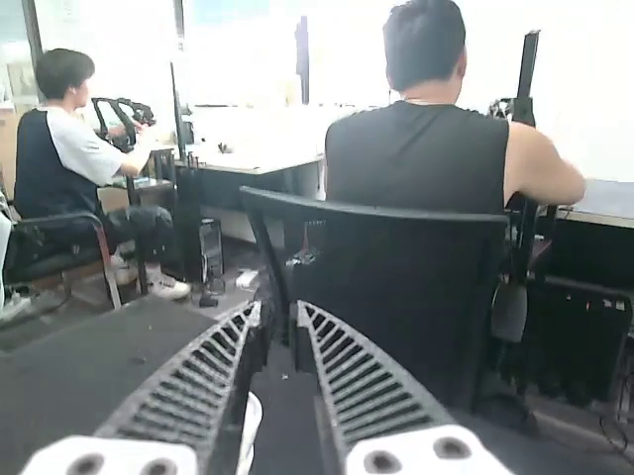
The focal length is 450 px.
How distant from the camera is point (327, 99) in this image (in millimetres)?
2450

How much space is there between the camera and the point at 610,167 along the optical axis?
67.59 inches

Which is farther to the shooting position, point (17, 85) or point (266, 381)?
point (17, 85)

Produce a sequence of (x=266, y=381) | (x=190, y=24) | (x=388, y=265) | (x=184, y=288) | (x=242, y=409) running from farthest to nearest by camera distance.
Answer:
(x=190, y=24), (x=184, y=288), (x=388, y=265), (x=266, y=381), (x=242, y=409)

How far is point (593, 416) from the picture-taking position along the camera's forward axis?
1.288 metres

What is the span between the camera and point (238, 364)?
0.339ft

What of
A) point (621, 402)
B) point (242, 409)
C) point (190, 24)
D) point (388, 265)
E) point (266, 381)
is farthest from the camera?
point (190, 24)

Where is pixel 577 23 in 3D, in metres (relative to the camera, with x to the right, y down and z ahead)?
(0.983, -0.778, 1.662)

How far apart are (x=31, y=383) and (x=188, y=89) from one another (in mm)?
2726

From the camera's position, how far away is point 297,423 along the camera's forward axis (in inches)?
18.44

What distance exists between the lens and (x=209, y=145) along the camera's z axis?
8.468 feet

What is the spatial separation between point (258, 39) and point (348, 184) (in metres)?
2.082

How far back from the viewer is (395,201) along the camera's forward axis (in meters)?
0.775

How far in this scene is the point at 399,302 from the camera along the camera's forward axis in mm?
713

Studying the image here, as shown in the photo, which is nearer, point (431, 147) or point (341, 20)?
point (431, 147)

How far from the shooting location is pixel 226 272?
2354mm

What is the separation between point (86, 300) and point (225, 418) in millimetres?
2233

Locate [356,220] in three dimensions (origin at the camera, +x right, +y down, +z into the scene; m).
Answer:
(0.068, -0.019, 0.676)

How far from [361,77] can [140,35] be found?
4.995ft

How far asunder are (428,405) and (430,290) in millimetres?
616

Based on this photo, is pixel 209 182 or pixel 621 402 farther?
pixel 209 182

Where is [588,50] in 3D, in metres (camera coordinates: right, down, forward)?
(1.028, -0.675, 1.665)
